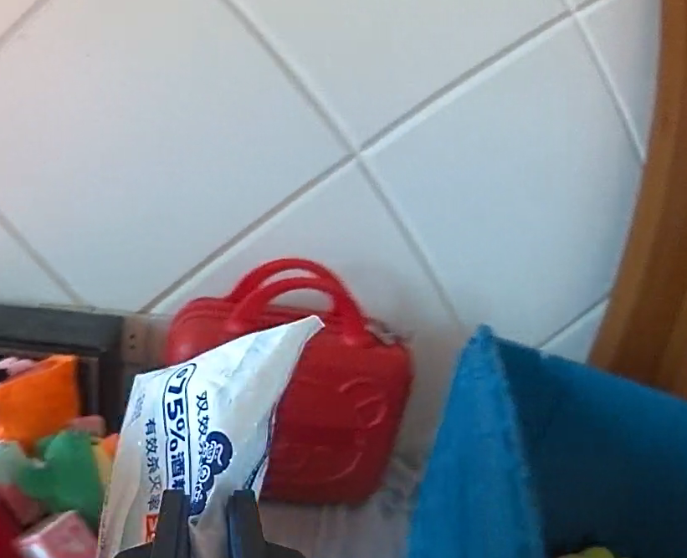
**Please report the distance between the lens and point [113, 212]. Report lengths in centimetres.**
62.1 cm.

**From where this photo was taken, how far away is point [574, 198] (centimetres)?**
73.0 cm.

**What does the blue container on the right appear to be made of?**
It appears to be made of a felt-like fabric.

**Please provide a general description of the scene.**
Dark gripper fingers are at the bottom of the view, at the lower end of a white packet printed with dark blue text. Behind the packet, a red case leans against a white tiled wall, with a pile of colourful items on the left and a blue, open-topped container on the right. A curved, wood-coloured edge runs along the right side of the view.

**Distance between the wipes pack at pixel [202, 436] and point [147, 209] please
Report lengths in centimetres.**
56.3 cm.

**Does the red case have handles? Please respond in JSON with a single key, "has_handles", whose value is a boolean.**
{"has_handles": true}

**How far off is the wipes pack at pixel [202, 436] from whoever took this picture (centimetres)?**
12.4 cm.

